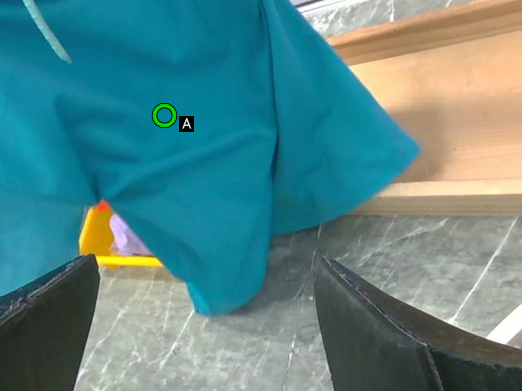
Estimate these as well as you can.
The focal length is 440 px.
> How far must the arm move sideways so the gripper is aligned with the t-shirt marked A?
left by 4 cm
